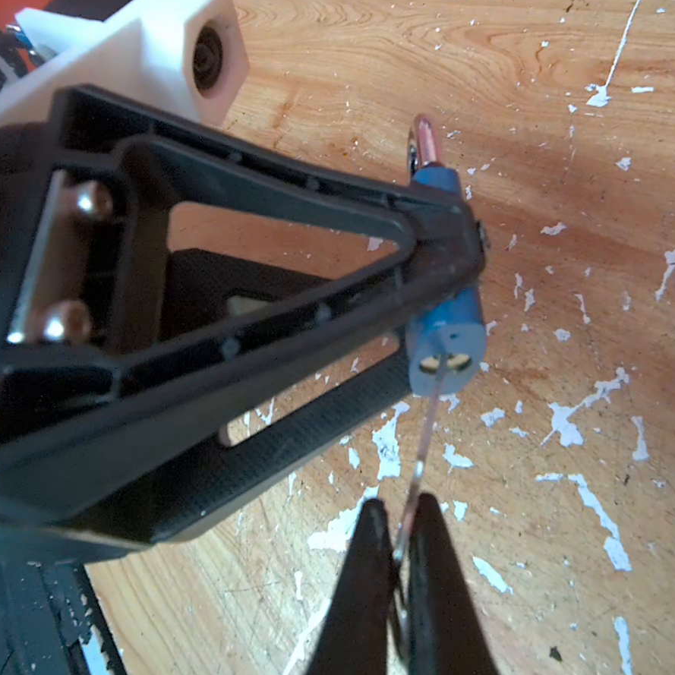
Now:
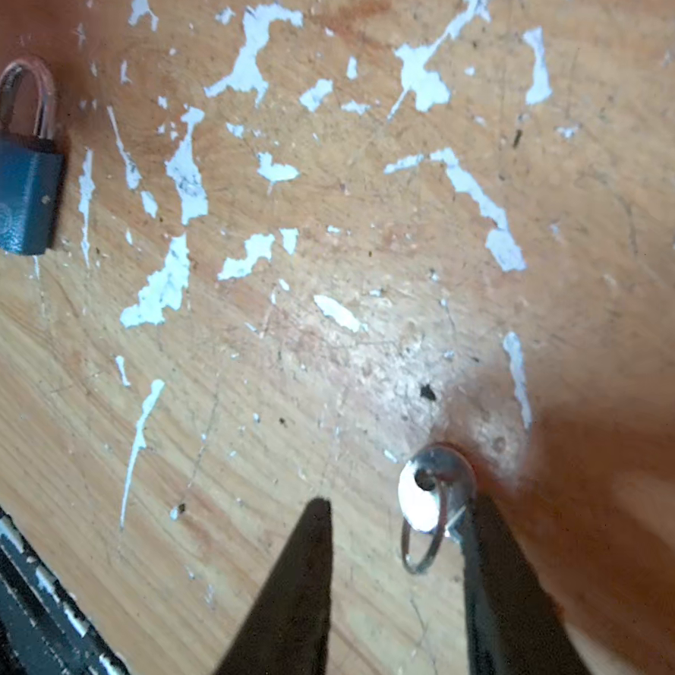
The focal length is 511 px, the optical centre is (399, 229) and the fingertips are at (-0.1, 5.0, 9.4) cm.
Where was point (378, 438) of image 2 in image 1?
out of view
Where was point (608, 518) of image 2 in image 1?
out of view
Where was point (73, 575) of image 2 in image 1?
out of view
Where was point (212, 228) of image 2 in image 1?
[400, 487]
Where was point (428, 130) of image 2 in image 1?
[567, 459]
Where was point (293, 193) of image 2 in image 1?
[467, 477]
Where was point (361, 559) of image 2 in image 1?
out of view
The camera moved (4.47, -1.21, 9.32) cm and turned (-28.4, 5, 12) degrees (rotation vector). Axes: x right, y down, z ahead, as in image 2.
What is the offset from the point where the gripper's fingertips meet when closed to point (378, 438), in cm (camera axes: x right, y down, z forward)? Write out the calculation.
Same point in image 1: out of view, so can't triangulate
Depth by eye ≈ 12.5 cm
Right of the camera ≈ -0.5 cm
Down from the camera ≈ 4.8 cm
From the fingertips = (right, down, depth) - fingertips = (-0.5, 4.8, 12.5) - (-0.1, 5.0, 9.4) = (-0.4, -0.2, 3.1) cm
If I closed now, would that point be between the fingertips? no
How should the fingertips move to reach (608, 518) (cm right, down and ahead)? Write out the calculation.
Same point in image 1: out of view, so can't triangulate
Depth by eye ≈ 10.2 cm
Right of the camera ≈ 4.2 cm
Down from the camera ≈ 5.4 cm
From the fingertips = (right, down, depth) - fingertips = (4.2, 5.4, 10.2) - (-0.1, 5.0, 9.4) = (4.3, 0.4, 0.8) cm
If I closed now, would that point be between the fingertips? maybe
